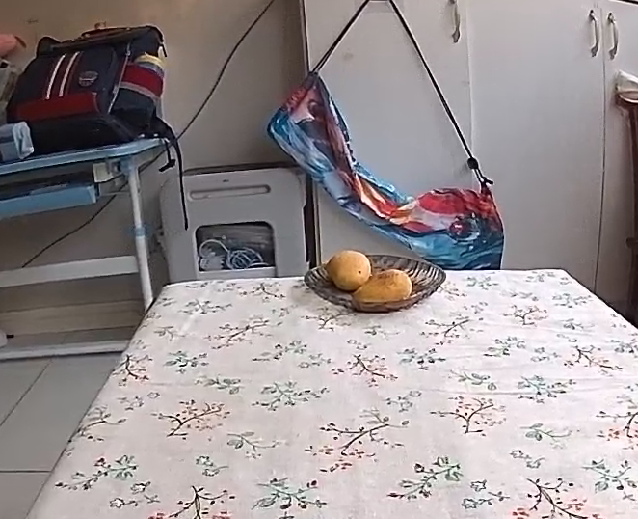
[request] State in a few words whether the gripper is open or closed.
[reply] No gripper visible
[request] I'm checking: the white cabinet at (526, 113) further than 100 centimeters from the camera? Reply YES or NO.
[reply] YES
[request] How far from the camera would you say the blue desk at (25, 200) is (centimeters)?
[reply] 116.8
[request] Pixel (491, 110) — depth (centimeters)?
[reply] 142.6
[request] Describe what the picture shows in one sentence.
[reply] A table with a floral cloth holds a dark bowl with two yellow-orange fruits, with a backpack on a blue desk, a colourful bag hanging by a black strap and white cabinets behind it.
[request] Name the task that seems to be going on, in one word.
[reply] Unclear
